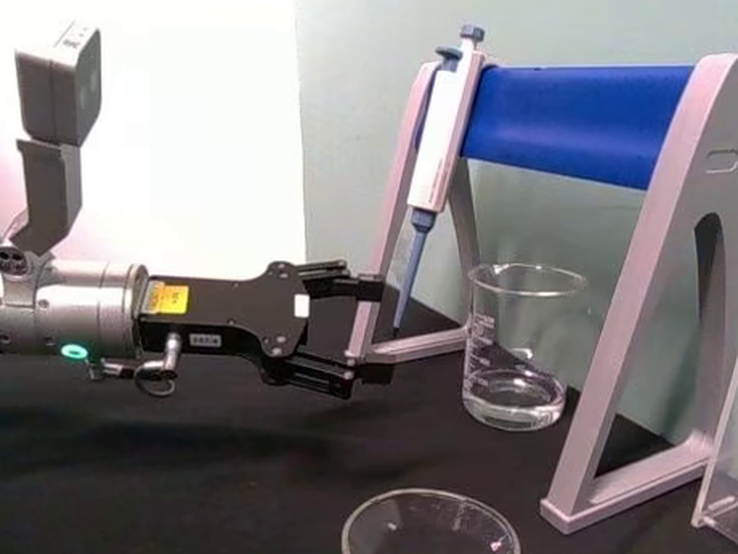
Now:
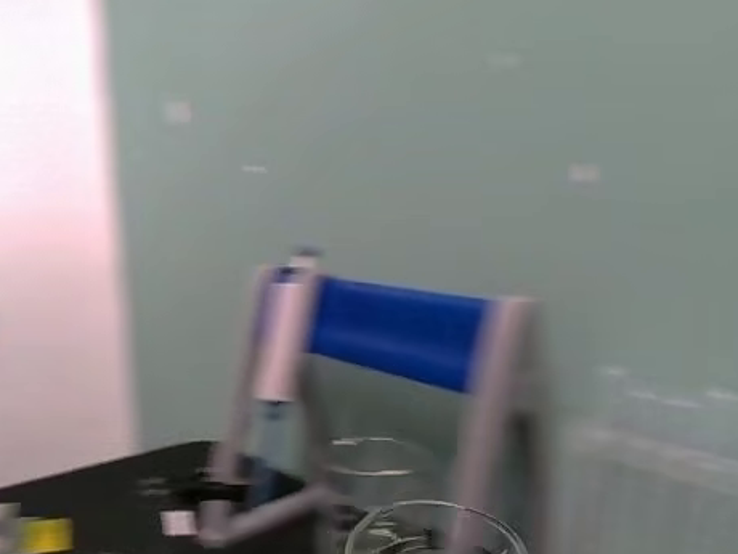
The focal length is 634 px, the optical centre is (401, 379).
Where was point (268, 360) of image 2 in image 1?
[420, 163]
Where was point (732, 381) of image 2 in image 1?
out of view
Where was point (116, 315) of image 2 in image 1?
[294, 152]
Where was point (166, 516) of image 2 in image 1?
[290, 300]
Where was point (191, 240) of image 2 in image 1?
[365, 60]
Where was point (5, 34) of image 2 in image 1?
out of view
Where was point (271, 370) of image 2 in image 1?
[423, 174]
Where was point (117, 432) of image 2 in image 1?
hidden
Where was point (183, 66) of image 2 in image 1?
out of view
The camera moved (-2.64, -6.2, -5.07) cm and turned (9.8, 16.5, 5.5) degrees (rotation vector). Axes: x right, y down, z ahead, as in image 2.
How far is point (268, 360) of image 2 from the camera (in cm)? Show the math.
Match in image 1: (420, 163)
Lens distortion: small
With the camera's turn undone = (420, 163) rotated by (-9.8, -16.5, -5.5) degrees = (221, 281)
Shift in y = 281 − 360 = -79 px
Pixels from centre = 281 − 379 = -98 px
Depth = (focal length × move down − pixels from centre × move ahead) / shift = (634 × (-6.2) − (-98) × (-5.07)) / (-79) = (-3930.8 − 496.86) / (-79) = -4427.66 / (-79) = 56.0 cm
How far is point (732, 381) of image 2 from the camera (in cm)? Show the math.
Match in image 1: out of view, so can't triangulate
Estimated depth ≈ 42.3 cm
